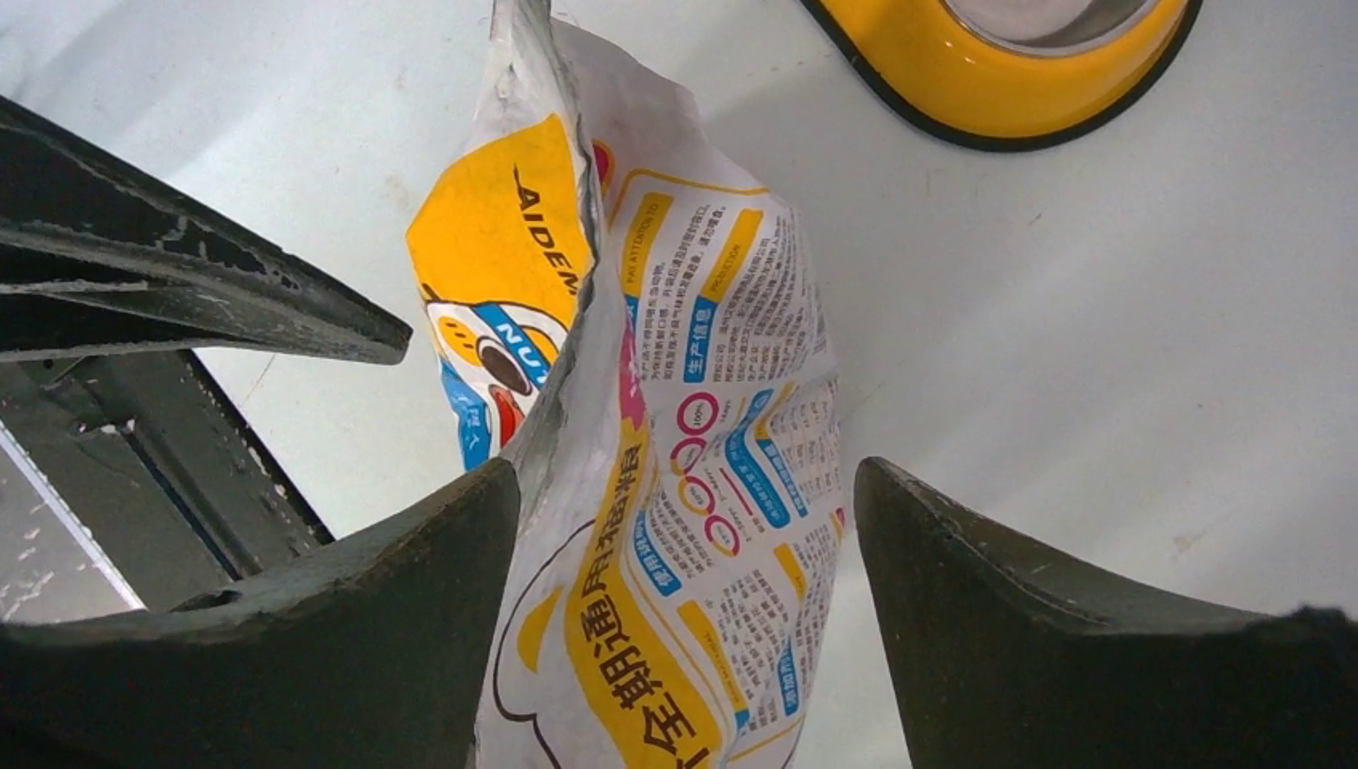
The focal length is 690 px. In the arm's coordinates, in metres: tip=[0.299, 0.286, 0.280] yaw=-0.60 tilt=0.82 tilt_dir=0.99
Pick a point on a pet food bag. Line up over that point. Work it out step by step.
Pet food bag: at (719, 444)
Where the gripper would land: (693, 412)
Gap right in the picture ~ 0.011 m
Gap up in the picture ~ -0.016 m
Picture right, in the arm's axes = (cos(yaw), sin(yaw)) = (cos(-0.60), sin(-0.60)) = (0.825, -0.565)
Picture up, in the arm's axes = (-sin(yaw), cos(yaw)) = (0.565, 0.825)
Move = gap right * picture right + gap up * picture up = 0.011 * (0.825, -0.565) + (-0.016) * (0.565, 0.825) = (0.000, -0.019) m
Target = tip + move = (0.299, 0.286) + (0.000, -0.019) = (0.299, 0.267) m
Length of the move = sqrt(0.000**2 + (-0.019)**2) = 0.019 m
Lined up before the move (within 0.02 m)? 0.019 < 0.02, so yes
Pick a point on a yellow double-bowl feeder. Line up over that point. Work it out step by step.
Yellow double-bowl feeder: at (1006, 72)
Where the gripper would land: (693, 412)
Gap right in the picture ~ 0.167 m
Gap up in the picture ~ 0.169 m
Picture right, in the arm's axes = (cos(yaw), sin(yaw)) = (cos(-0.60), sin(-0.60)) = (0.825, -0.565)
Picture up, in the arm's axes = (-sin(yaw), cos(yaw)) = (0.565, 0.825)
Move = gap right * picture right + gap up * picture up = 0.167 * (0.825, -0.565) + 0.169 * (0.565, 0.825) = (0.233, 0.045) m
Target = tip + move = (0.299, 0.286) + (0.233, 0.045) = (0.532, 0.331) m
Length of the move = sqrt(0.233**2 + 0.045**2) = 0.237 m
Lined up before the move (within 0.02 m)? 0.237 >= 0.02, so no
